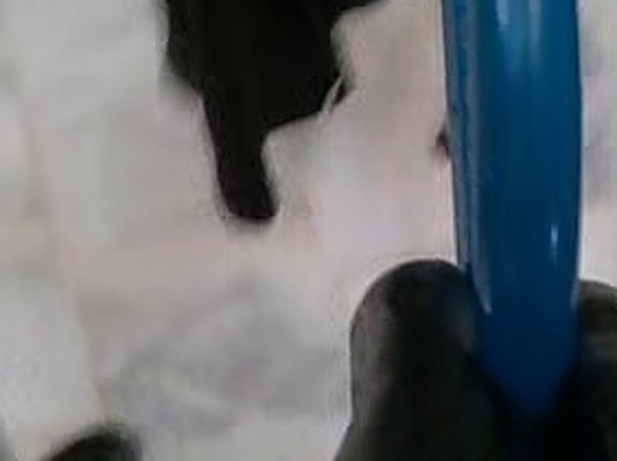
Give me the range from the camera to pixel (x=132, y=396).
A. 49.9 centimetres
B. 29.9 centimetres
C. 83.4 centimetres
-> C. 83.4 centimetres
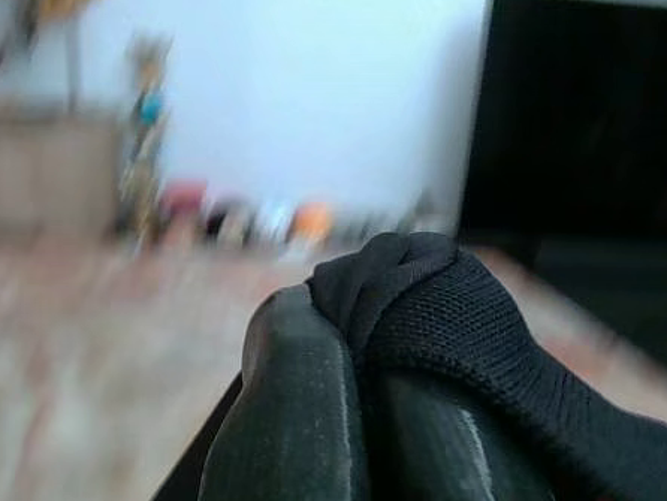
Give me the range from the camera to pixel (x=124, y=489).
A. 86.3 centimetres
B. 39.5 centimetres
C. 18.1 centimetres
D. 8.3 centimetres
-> B. 39.5 centimetres
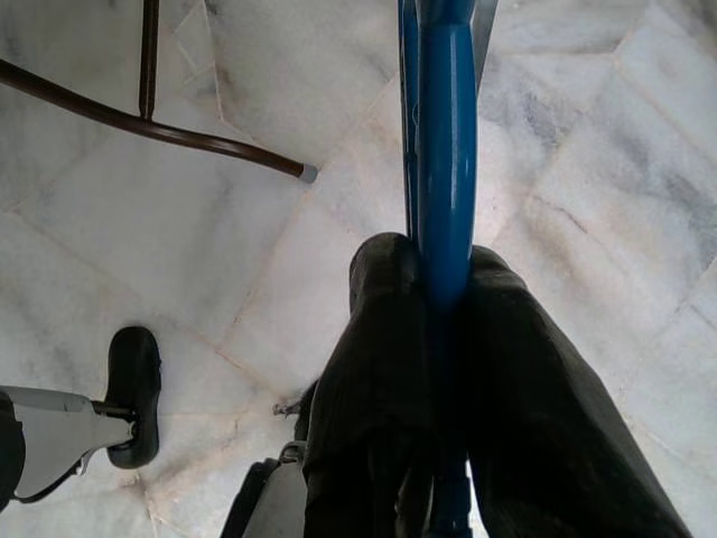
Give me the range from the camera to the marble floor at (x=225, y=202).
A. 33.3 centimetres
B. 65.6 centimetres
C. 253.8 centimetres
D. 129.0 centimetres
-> B. 65.6 centimetres
